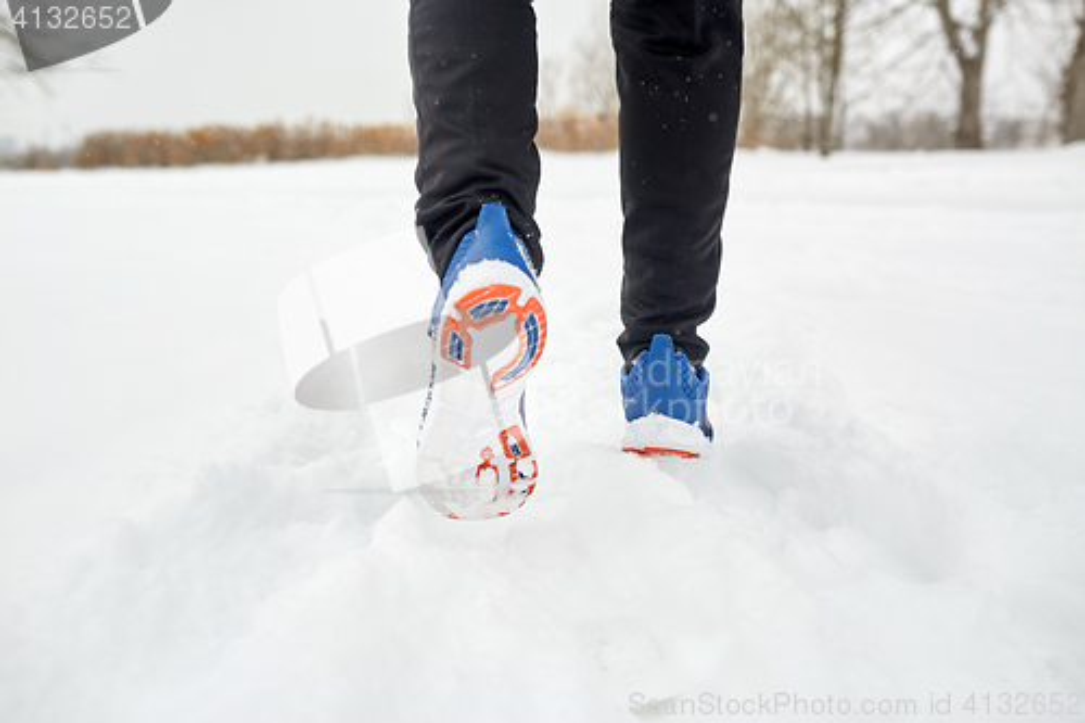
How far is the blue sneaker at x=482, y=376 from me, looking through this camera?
approximately 57.5 cm
